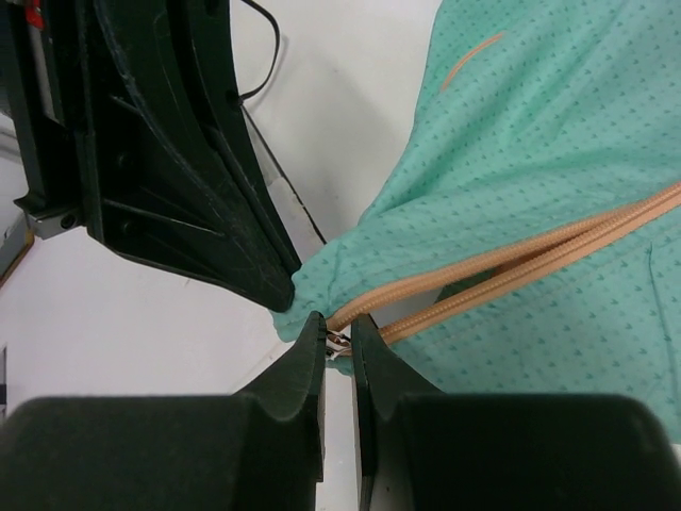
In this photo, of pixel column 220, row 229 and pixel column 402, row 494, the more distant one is pixel column 220, row 229.
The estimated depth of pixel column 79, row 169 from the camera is 16 cm.
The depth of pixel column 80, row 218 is 17 cm.
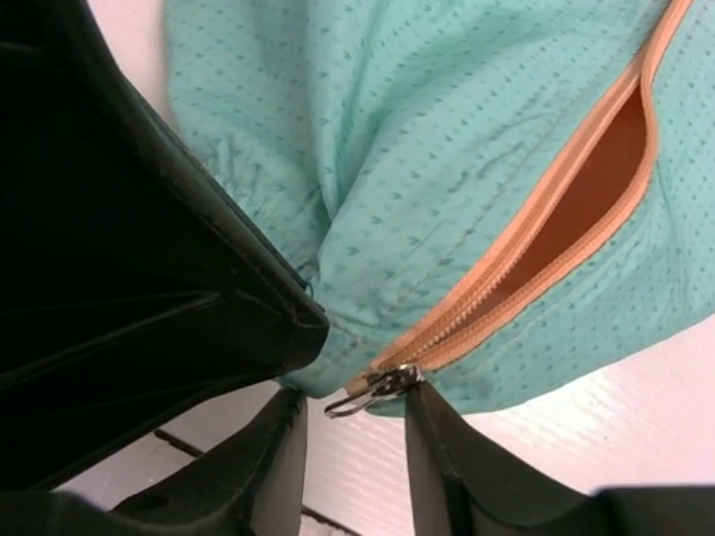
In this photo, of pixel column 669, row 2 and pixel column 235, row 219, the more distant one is pixel column 669, row 2.
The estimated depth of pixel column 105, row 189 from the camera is 8 cm.
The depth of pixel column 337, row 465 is 23 cm.
